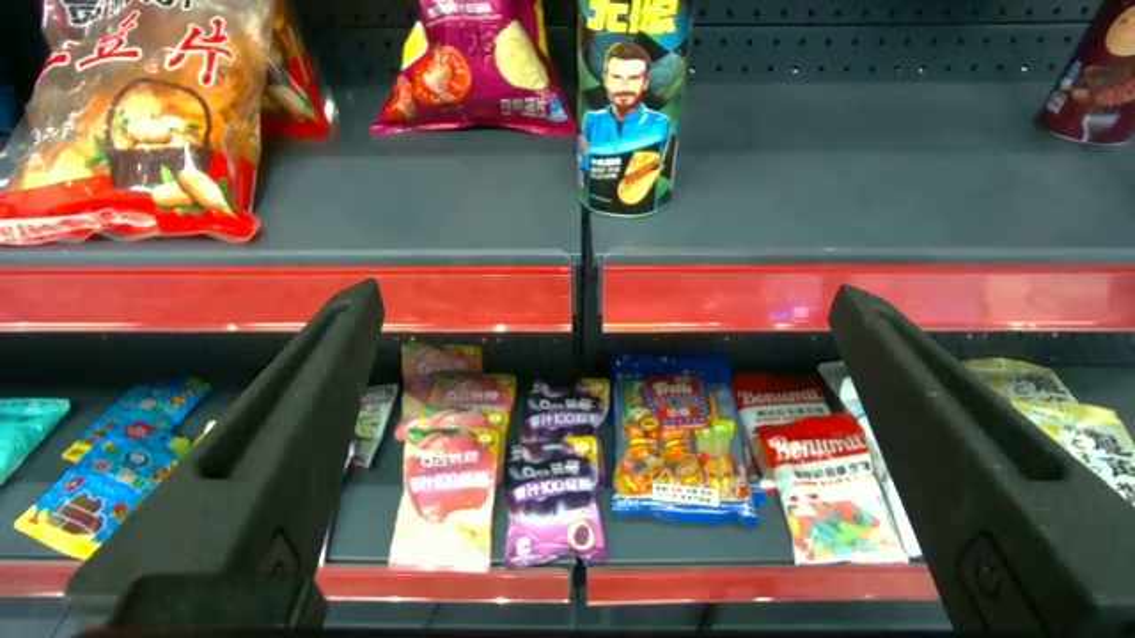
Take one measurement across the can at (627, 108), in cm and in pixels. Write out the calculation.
Actual span: about 6.1 cm
Opposite edges: (579, 108), (681, 108)
Apparent span = 681 - 579 = 102 px
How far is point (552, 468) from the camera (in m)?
0.684
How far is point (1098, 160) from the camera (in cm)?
44.5
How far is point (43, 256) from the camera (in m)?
0.357
